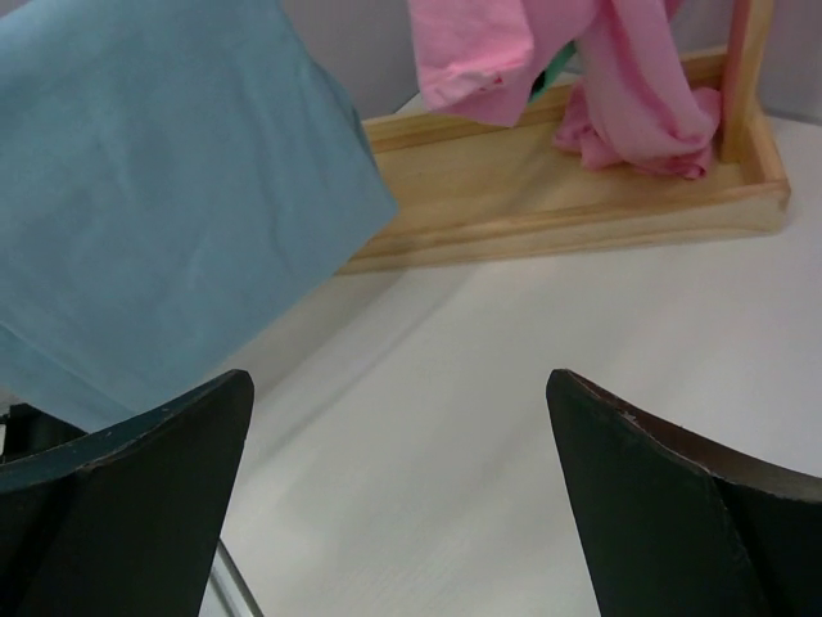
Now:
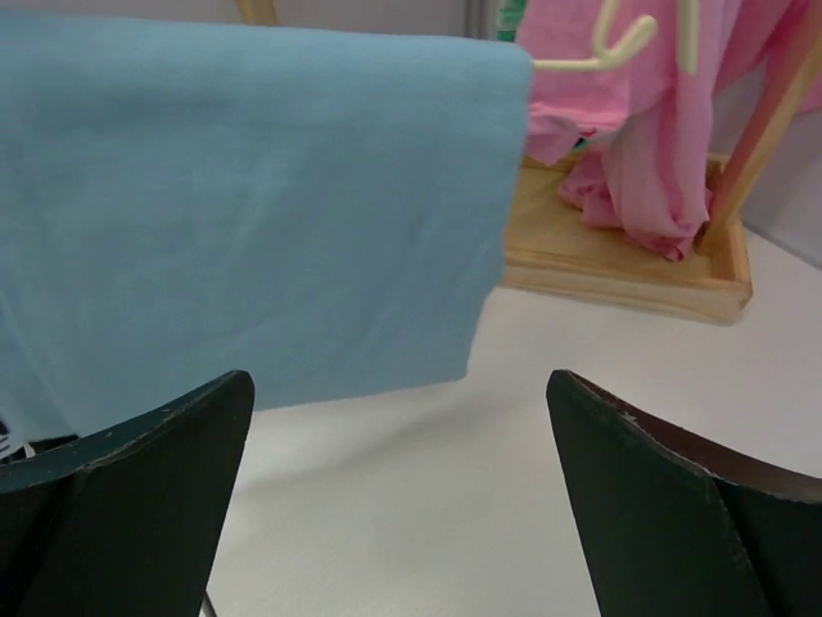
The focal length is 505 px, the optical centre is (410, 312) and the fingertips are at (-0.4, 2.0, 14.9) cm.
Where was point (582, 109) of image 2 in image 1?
[488, 55]
